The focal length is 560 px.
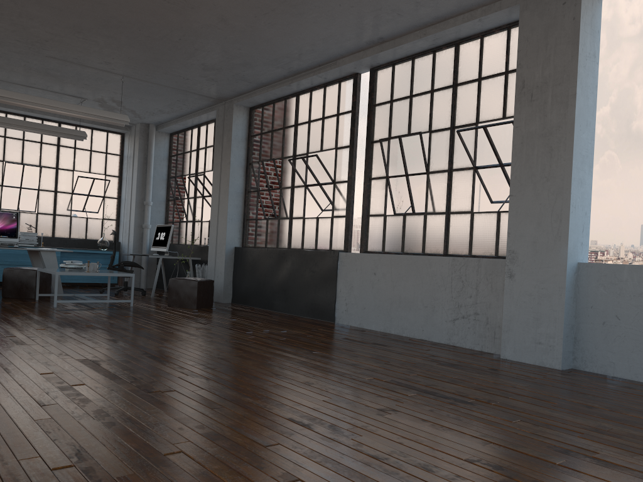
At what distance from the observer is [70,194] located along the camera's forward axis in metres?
11.0

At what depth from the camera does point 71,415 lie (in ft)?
8.56

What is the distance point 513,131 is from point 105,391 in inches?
155

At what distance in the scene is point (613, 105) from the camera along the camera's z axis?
31.0 m

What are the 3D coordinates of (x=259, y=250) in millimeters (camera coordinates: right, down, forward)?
(-941, -97, 8385)

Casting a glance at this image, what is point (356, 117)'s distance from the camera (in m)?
7.04

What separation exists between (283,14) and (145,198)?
249 inches

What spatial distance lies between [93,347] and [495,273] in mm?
3580

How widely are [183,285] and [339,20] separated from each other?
13.4 feet

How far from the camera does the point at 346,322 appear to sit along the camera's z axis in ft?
22.4

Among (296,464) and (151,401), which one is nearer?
(296,464)

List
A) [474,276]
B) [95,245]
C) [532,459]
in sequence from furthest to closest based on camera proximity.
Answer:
[95,245], [474,276], [532,459]

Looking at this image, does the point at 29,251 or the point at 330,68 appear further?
the point at 29,251

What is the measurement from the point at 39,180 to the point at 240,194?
4.37 meters

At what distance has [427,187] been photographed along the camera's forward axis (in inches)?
241

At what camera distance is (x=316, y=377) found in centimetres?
373

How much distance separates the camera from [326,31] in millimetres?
6031

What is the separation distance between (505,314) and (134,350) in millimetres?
3158

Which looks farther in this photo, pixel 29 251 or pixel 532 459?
pixel 29 251

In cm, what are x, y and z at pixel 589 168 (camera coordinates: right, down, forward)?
(228, -75, 472)

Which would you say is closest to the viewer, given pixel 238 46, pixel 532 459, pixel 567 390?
pixel 532 459

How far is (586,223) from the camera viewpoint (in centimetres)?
472

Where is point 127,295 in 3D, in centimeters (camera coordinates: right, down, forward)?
(-318, 65, 914)
